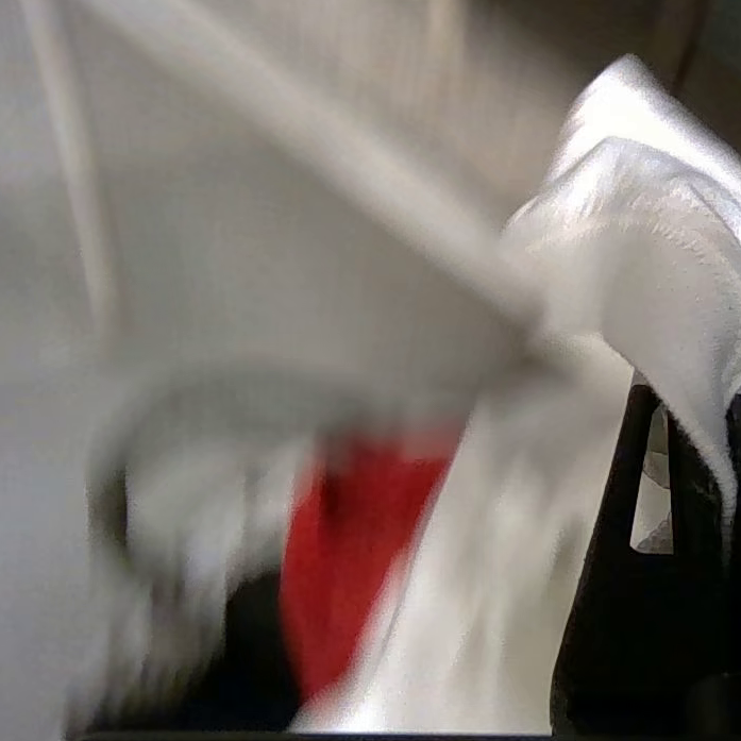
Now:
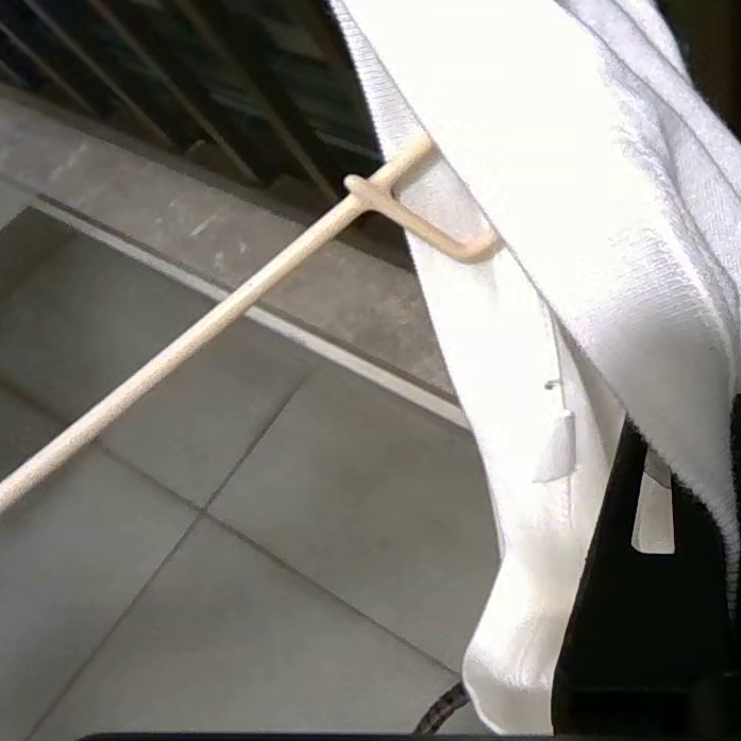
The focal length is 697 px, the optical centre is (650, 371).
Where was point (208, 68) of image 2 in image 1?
out of view
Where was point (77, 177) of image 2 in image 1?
out of view
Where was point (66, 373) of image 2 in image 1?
out of view
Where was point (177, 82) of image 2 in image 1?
out of view
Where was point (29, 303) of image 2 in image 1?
out of view
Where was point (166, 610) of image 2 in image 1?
out of view
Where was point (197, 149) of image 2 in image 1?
out of view
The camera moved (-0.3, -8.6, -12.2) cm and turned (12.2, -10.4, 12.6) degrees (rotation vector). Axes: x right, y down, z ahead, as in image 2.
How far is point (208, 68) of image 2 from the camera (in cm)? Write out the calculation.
Match in image 1: out of view, so can't triangulate
Estimated depth ≈ 55.9 cm
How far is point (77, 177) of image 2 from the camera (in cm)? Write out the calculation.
Match in image 1: out of view, so can't triangulate
Estimated depth ≈ 80.9 cm
